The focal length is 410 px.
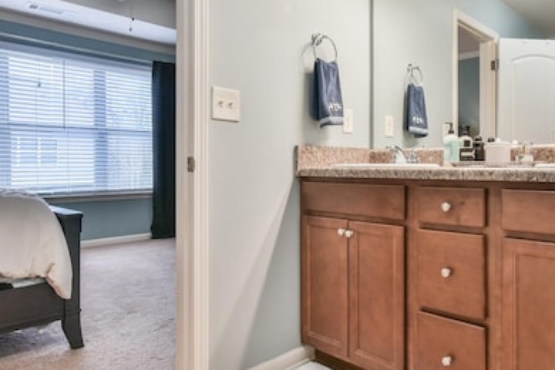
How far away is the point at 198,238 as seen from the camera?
1.53m

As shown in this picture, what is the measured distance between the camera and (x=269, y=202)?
1743mm

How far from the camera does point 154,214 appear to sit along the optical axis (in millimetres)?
5167

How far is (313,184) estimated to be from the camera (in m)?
1.79

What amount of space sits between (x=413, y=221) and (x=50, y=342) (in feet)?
6.37

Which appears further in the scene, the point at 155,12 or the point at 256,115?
the point at 155,12

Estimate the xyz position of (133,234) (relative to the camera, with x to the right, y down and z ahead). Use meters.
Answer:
(-1.64, 0.56, 5.12)

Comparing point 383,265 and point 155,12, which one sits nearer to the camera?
point 383,265

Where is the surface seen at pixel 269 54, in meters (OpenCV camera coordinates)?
(-0.02, -0.54, 1.71)

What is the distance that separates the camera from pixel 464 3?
184 cm

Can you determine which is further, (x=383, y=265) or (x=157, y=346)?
(x=157, y=346)

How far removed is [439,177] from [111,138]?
4.39 m

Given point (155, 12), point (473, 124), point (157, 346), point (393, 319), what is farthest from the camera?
point (155, 12)

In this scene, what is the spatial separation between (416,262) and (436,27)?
4.08 ft

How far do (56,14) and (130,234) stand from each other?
2.41 meters

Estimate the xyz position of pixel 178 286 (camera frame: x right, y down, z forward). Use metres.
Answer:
(-0.35, 0.37, 1.58)

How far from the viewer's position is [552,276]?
1.06m

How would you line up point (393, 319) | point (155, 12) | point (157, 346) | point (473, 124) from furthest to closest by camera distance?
1. point (155, 12)
2. point (157, 346)
3. point (473, 124)
4. point (393, 319)

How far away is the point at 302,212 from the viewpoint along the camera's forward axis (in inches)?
73.0

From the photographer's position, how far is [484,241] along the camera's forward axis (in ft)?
3.95

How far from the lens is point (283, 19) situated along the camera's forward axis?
1757mm

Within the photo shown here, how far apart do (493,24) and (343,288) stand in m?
1.34

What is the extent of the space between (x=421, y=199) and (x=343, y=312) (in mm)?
592
